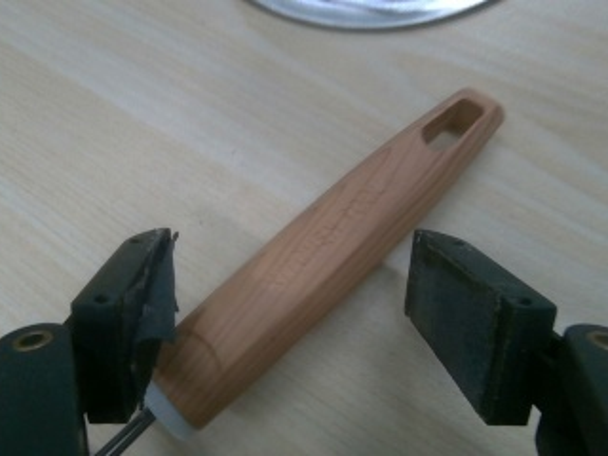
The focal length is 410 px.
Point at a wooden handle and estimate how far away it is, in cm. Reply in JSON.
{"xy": [265, 308], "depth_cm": 10.1}
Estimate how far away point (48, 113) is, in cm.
15.1
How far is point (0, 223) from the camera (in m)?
0.14
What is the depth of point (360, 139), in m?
0.13
